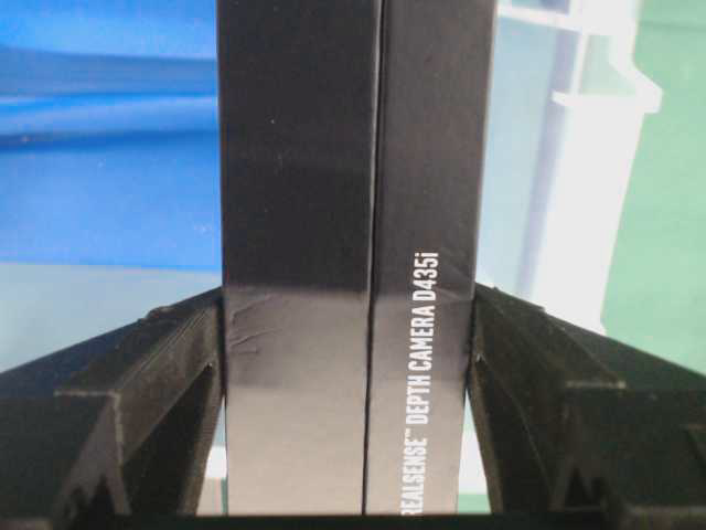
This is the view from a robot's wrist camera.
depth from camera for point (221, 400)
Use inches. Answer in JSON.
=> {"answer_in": 5.7}
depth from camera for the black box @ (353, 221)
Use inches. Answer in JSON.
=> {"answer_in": 5.0}
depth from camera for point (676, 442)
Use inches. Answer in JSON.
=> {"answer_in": 3.2}
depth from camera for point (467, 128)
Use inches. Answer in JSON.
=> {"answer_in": 4.8}
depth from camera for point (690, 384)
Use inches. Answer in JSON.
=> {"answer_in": 3.7}
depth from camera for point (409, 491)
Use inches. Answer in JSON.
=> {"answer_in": 5.6}
